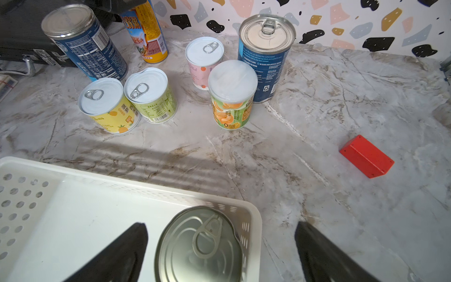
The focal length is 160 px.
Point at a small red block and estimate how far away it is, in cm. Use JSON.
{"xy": [373, 162], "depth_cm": 23.9}
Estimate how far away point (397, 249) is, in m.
0.22
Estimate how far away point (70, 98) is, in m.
0.35
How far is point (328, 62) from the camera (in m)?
0.36
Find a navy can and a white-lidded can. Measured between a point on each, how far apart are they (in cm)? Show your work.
Navy can: at (71, 25), depth ≈ 26.9 cm
White-lidded can: at (148, 91), depth ≈ 26.9 cm
Difference in the image plane ≈ 16.7 cm
Depth difference = 26.9 - 26.9 = 0.0 cm
Distance = √(difference in the image plane² + depth difference²) = √(16.7² + 0.0²) = 16.7 cm
